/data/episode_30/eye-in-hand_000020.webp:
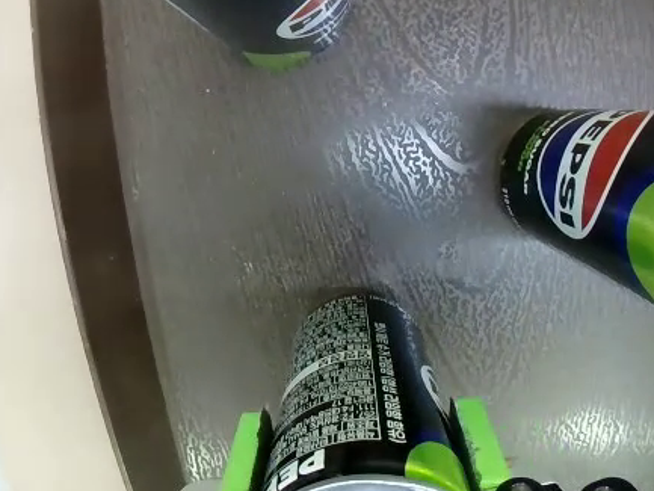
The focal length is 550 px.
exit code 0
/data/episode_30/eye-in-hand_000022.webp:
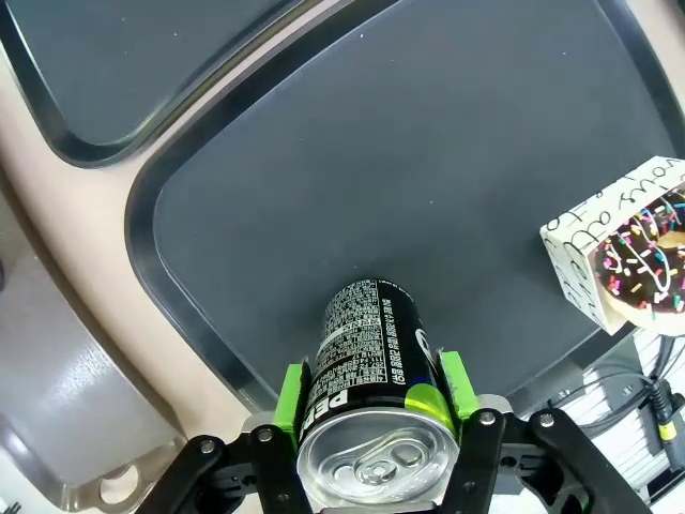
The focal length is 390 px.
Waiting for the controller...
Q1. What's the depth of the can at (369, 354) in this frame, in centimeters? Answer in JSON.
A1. {"estimate_cm": 12.3}

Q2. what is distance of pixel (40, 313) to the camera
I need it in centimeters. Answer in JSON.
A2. {"estimate_cm": 23.5}

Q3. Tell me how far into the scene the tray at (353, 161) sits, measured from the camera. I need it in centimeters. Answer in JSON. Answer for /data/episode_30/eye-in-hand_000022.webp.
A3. {"estimate_cm": 19.8}

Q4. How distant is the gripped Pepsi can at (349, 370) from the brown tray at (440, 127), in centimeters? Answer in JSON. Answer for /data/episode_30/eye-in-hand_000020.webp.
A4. {"estimate_cm": 10.6}

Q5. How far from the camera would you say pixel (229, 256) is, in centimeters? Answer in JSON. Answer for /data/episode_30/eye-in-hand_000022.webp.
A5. {"estimate_cm": 21.6}

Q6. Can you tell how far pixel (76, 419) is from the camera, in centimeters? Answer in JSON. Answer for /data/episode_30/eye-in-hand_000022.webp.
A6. {"estimate_cm": 26.4}

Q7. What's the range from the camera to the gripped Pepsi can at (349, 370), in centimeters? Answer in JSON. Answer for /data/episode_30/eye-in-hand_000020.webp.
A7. {"estimate_cm": 13.9}

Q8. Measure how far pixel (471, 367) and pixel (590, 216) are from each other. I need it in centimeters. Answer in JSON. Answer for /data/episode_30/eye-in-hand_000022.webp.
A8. {"estimate_cm": 11.6}

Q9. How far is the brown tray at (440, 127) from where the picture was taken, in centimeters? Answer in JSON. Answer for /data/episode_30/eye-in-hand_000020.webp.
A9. {"estimate_cm": 20.1}

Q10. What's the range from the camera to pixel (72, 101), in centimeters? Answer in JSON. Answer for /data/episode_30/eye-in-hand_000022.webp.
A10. {"estimate_cm": 19.2}

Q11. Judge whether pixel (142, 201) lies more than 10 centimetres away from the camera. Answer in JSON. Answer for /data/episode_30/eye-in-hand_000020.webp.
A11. {"estimate": true}

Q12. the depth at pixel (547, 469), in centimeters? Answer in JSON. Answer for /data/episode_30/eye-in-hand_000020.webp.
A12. {"estimate_cm": 23.6}

